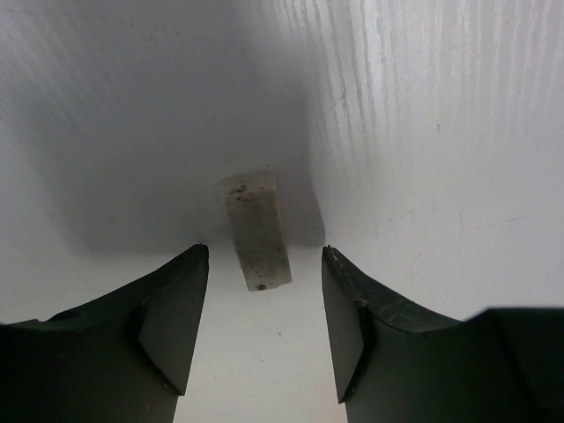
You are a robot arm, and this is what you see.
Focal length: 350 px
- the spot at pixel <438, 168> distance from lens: 14 cm.
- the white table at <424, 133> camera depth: 13 cm.
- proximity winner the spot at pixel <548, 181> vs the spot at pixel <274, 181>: The spot at pixel <274, 181>.
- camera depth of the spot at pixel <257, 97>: 11 cm.
